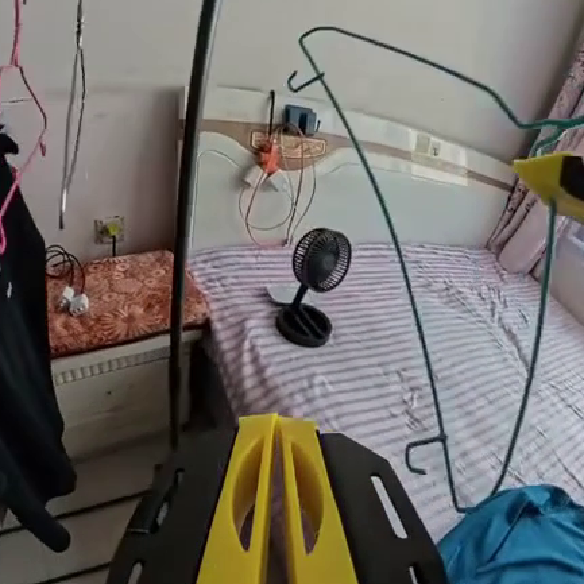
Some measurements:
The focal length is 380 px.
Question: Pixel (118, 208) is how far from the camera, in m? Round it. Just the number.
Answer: 1.4

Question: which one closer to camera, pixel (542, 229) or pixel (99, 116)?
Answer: pixel (99, 116)

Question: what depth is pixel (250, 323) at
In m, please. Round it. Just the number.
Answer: 1.2

